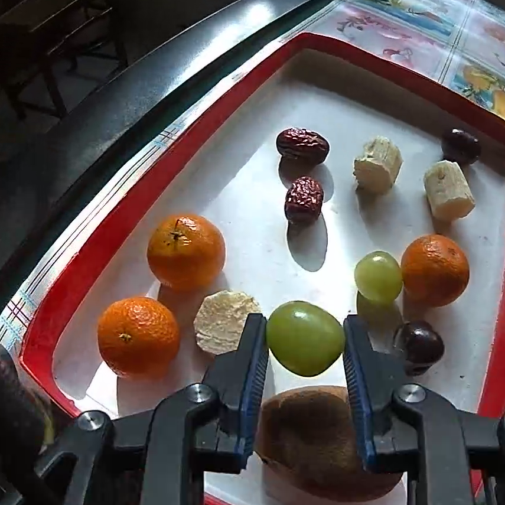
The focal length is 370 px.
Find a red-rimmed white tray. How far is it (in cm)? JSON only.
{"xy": [221, 170], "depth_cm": 21.2}
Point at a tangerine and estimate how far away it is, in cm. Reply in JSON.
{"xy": [435, 267], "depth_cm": 16.4}
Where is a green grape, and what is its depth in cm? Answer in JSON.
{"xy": [303, 336], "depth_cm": 11.0}
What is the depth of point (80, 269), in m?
0.146
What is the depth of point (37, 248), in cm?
16.8
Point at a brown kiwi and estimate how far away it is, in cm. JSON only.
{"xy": [307, 429], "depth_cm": 11.3}
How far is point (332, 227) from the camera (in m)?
0.203
